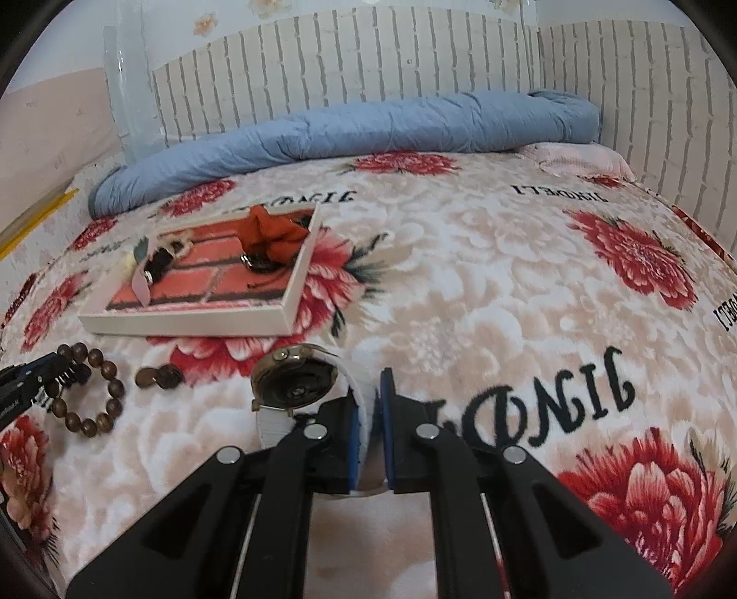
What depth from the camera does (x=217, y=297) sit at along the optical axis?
0.288 m

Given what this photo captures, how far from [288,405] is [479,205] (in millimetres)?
413

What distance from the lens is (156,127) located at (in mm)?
887

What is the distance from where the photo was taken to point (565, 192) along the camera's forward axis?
0.486 metres

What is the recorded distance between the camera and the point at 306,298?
11.20 inches

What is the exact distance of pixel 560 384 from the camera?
171 millimetres

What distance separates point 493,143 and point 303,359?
0.870 meters

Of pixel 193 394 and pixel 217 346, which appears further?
pixel 217 346

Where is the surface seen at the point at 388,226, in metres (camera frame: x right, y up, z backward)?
(0.027, 0.105, -0.383)

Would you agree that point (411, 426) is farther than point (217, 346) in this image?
No

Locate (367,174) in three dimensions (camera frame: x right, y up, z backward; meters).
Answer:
(-0.003, 0.265, -0.549)

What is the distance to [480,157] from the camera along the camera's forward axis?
68.7cm

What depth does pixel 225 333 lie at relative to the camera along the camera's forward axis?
23.8 centimetres

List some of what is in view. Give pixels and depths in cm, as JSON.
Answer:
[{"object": "tray", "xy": [194, 320], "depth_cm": 22.6}, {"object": "gold-cased watch", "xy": [295, 385], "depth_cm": 11.6}]

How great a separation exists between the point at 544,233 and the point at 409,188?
9.80 inches

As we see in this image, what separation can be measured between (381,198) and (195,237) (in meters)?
0.330

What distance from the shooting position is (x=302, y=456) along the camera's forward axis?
0.213 feet

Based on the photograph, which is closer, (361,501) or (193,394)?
(361,501)
